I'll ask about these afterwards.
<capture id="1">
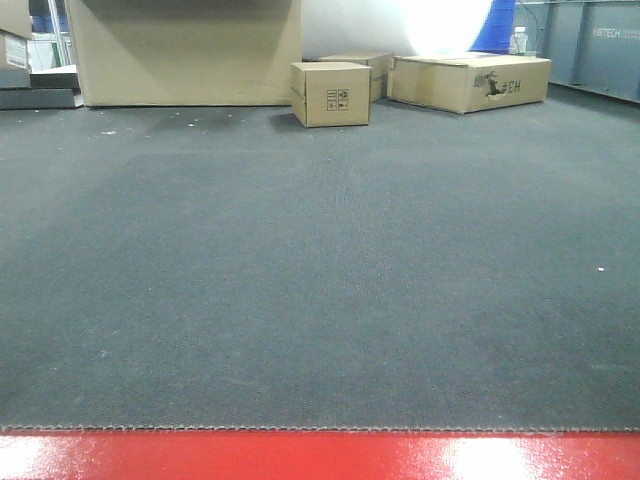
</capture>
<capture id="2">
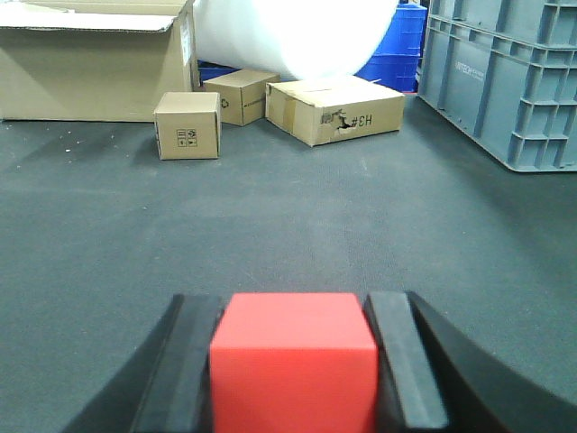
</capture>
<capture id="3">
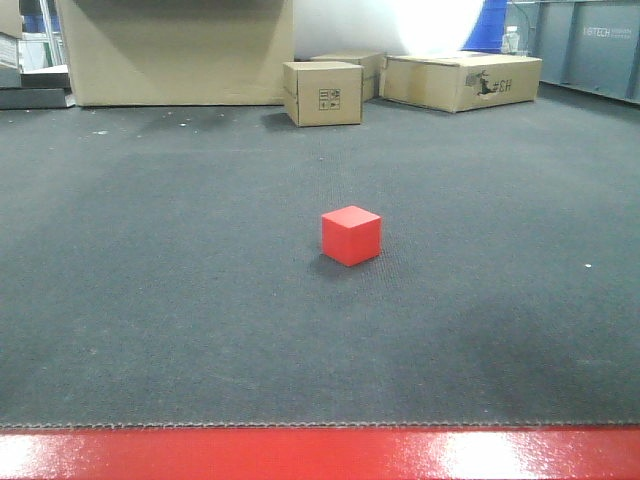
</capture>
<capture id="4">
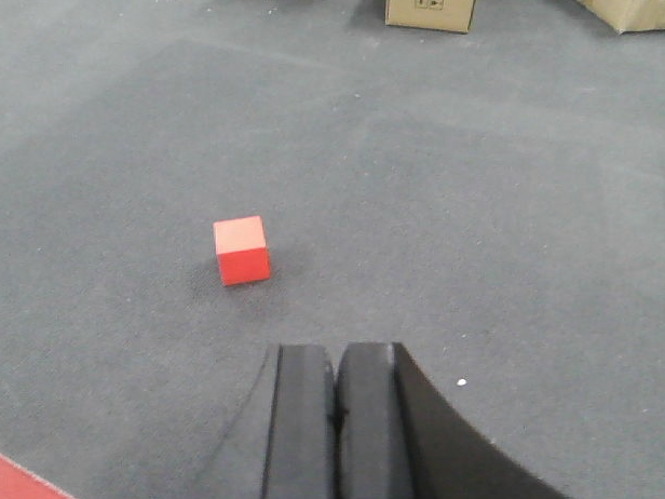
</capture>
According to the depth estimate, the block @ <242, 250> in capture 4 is 0.378 meters from the camera.
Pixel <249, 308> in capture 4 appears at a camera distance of 0.385 meters.
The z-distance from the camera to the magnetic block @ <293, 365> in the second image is 0.088 meters.
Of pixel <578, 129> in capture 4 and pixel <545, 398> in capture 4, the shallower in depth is pixel <545, 398> in capture 4.
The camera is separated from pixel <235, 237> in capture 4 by 0.387 meters.
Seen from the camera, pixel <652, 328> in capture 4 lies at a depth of 0.375 meters.
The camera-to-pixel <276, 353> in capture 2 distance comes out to 0.088 meters.
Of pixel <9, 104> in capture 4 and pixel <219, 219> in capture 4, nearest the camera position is pixel <219, 219> in capture 4.
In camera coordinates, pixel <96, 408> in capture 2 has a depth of 0.073 meters.
